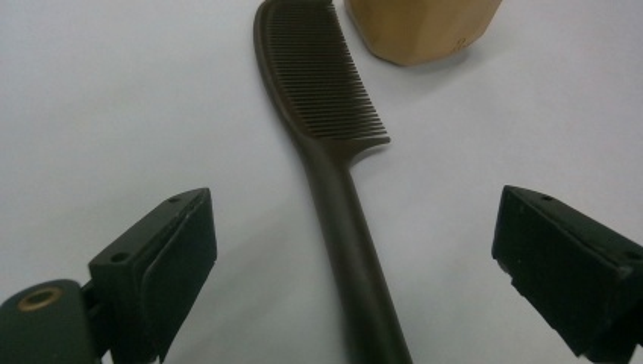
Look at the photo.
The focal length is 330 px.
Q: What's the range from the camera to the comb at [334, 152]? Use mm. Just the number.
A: 147
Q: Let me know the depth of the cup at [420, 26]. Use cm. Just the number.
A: 16
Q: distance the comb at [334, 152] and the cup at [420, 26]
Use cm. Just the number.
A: 8
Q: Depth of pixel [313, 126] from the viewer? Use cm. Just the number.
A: 15
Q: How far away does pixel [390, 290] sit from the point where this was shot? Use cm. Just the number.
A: 14
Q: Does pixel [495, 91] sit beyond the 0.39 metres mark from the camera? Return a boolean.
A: False
